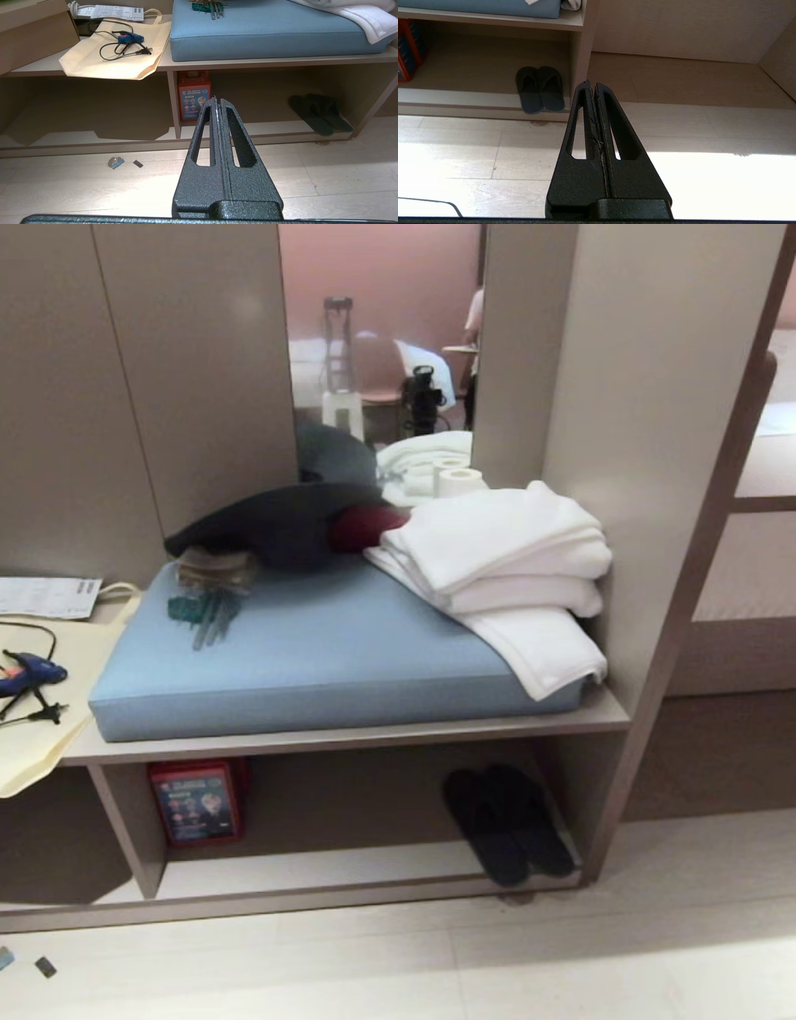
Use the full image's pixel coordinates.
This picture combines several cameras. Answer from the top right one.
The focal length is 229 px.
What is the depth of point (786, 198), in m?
0.819
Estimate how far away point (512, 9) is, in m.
0.641
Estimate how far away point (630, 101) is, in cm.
107.5
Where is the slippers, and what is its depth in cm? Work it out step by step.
Location: (542, 89)
Edge pixels: (517, 91), (562, 87)
Span in pixels = sqrt((562 - 517)^2 + (91 - 87)^2) = 45 px
Real span ≈ 17.9 cm
Depth = focal length * real span / span in pixels = 229 * 17.9 / 45 = 91.1 cm
